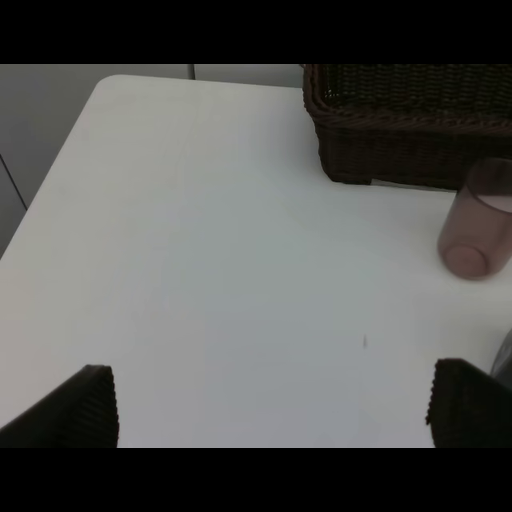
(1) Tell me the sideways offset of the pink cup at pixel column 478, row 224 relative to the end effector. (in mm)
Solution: right by 179
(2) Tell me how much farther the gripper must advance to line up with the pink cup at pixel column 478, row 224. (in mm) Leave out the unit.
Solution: 281
